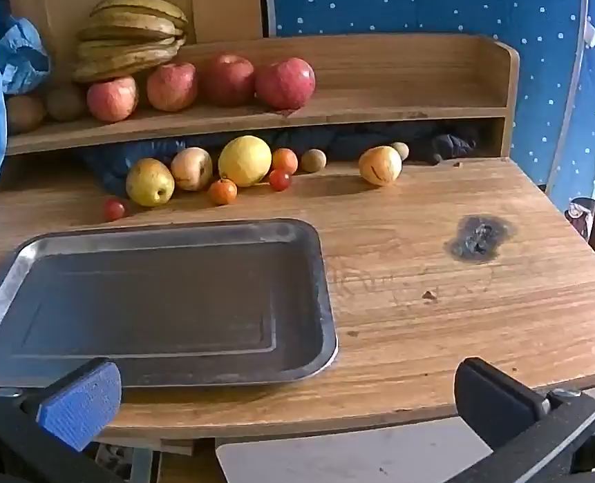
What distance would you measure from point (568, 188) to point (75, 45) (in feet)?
2.454

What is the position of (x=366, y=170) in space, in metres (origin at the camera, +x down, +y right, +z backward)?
(-0.077, 0.075, -0.553)

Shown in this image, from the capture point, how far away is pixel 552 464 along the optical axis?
0.218 ft

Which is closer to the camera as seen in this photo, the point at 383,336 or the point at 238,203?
the point at 383,336

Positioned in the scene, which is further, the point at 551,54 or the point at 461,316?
the point at 551,54

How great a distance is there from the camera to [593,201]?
717mm

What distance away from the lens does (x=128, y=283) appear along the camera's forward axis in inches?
17.36

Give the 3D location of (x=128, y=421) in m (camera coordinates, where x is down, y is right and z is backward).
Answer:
(0.121, -0.112, -0.318)

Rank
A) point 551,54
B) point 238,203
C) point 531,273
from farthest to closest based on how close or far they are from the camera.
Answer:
point 551,54
point 238,203
point 531,273

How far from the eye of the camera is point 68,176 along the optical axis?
63.3cm

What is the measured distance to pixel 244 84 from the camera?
596 millimetres

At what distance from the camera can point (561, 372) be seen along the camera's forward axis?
328mm

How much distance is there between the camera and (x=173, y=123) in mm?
585

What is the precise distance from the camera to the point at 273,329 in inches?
15.30

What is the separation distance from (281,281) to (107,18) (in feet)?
1.291

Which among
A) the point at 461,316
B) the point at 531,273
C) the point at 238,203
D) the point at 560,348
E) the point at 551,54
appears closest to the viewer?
the point at 560,348

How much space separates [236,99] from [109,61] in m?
0.161

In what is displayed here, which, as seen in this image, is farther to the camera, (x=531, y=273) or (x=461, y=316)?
(x=531, y=273)

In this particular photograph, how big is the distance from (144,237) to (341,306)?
8.03 inches

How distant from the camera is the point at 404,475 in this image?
37.5cm

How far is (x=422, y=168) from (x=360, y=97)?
11.7cm

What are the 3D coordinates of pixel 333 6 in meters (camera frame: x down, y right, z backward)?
(-0.303, 0.047, -0.620)

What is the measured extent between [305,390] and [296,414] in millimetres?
21
